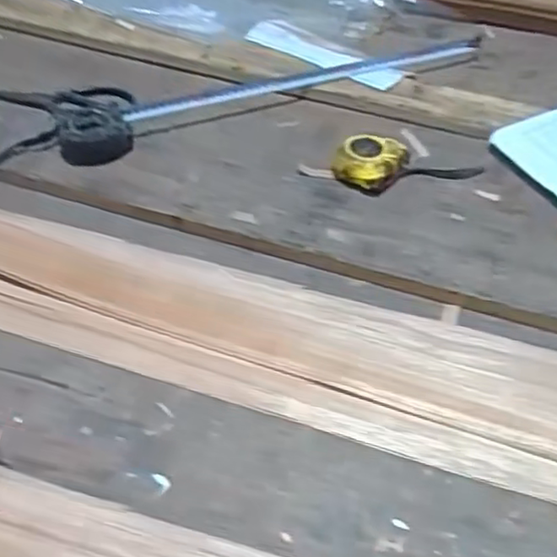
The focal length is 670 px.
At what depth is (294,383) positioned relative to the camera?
582 mm

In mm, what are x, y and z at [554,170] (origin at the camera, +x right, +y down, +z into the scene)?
(316, -124, 757)

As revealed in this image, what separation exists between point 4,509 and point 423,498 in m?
0.306

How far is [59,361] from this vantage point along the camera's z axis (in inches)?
23.96

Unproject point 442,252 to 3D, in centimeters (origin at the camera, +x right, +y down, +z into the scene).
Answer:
(16.5, -2.6, 67.0)

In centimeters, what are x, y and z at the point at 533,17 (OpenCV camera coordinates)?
(40.3, -41.2, 105.0)

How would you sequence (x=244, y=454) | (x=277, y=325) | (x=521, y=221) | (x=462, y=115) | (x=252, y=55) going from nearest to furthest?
(x=244, y=454) < (x=277, y=325) < (x=521, y=221) < (x=462, y=115) < (x=252, y=55)

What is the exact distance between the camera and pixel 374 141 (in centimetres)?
79.0

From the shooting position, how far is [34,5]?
1055mm

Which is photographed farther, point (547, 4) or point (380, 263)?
point (547, 4)

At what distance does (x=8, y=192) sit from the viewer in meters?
0.788

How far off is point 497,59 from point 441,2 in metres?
0.147

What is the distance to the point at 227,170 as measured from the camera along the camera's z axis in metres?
0.759

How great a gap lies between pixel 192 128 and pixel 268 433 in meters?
0.452

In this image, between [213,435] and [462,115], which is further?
[462,115]

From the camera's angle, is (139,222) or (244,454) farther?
(139,222)

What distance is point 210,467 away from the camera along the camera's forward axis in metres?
0.533

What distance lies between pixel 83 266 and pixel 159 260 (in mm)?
72

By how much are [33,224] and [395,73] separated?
1.678ft

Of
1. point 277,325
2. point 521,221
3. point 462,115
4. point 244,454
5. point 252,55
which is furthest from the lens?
point 252,55

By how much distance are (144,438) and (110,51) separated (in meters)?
0.650

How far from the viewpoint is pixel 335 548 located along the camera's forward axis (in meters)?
0.488

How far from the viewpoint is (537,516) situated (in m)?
0.501
